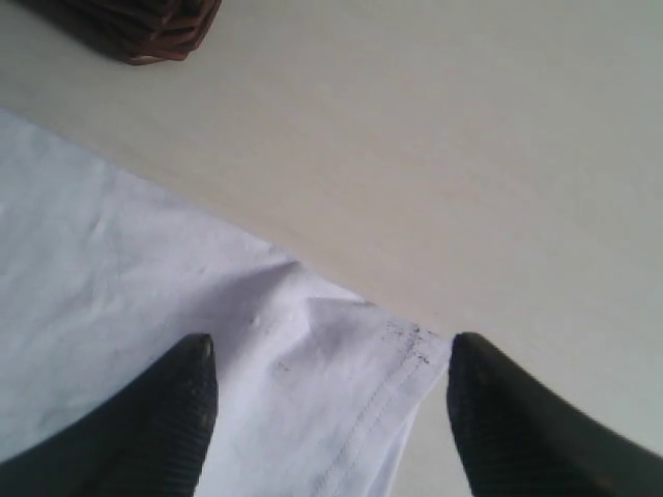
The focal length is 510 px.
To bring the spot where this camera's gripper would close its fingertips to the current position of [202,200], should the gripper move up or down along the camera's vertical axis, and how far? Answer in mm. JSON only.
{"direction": "up", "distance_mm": 46}

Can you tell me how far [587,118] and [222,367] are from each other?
0.29 metres

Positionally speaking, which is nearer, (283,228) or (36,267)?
(36,267)

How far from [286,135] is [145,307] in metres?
0.11

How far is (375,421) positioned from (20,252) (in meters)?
0.17

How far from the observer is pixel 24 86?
21.9cm

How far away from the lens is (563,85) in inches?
13.84

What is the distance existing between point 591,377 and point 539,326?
0.04 m

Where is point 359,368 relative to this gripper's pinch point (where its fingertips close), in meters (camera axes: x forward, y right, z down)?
(0.120, 0.012, 0.032)

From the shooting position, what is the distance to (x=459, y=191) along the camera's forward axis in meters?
0.29

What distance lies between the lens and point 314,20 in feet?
0.94

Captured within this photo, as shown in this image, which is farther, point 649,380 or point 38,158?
point 649,380

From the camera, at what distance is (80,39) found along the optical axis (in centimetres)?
23.4

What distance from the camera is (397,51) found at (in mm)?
304

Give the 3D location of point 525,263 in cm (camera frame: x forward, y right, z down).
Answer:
(29.5, 11.2, 2.0)

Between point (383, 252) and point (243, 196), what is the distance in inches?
3.01

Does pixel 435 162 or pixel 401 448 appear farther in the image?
pixel 435 162

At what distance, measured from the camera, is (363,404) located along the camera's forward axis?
0.24 meters

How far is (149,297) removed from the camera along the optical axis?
0.21 m

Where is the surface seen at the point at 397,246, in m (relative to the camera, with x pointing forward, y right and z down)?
(0.266, 0.035, 0.010)

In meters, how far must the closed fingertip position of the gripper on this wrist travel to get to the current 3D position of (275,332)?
0.11

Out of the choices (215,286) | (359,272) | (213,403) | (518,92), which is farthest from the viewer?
(518,92)

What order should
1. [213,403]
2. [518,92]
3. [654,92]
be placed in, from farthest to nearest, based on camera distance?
[654,92]
[518,92]
[213,403]

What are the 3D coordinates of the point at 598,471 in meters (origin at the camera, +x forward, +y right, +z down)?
(0.066, 0.034, 0.031)

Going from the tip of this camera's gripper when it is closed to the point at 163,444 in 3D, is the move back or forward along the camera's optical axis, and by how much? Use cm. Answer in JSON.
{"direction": "back", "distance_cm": 3.4}

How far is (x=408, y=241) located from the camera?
0.27 metres

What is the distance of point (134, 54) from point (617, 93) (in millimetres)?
328
